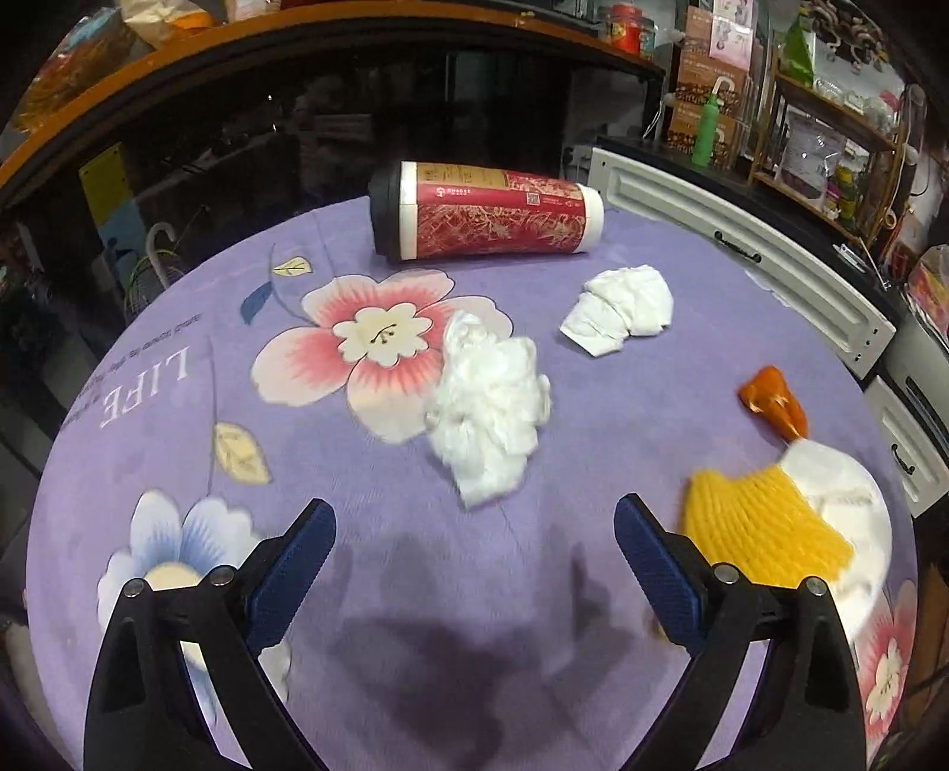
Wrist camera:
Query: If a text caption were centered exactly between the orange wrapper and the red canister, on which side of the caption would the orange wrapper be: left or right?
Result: Right
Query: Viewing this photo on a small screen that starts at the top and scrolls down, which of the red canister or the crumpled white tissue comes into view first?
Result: The red canister
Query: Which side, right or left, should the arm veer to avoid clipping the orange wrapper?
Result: Left
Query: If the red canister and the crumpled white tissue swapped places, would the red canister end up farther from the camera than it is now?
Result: No
